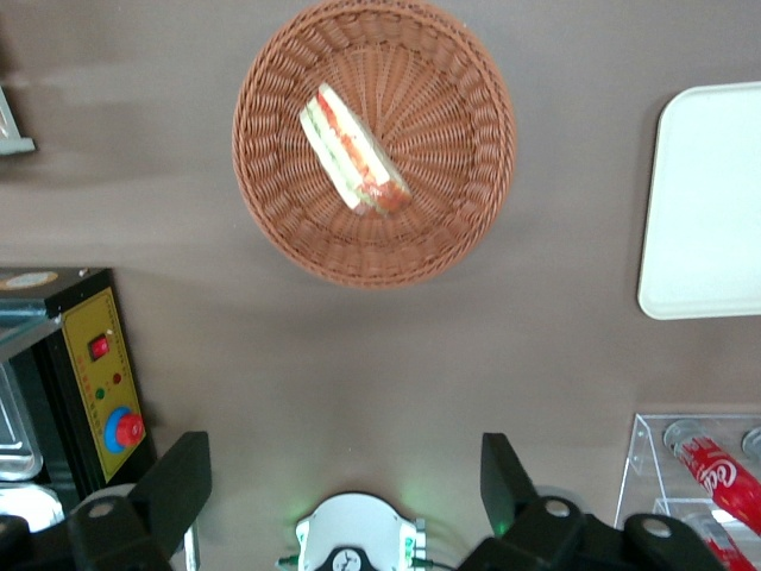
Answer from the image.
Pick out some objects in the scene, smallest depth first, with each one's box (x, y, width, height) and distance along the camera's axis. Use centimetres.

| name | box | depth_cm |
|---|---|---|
| wrapped sandwich | [300, 83, 111, 131] | 42.2 |
| clear plastic bin | [0, 300, 59, 182] | 47.8 |
| round wicker basket | [233, 0, 283, 288] | 49.1 |
| red Coca-Cola bottle | [663, 419, 98, 116] | 53.9 |
| white rectangular tray | [639, 82, 122, 238] | 54.8 |
| clear plastic bin | [615, 414, 146, 155] | 67.2 |

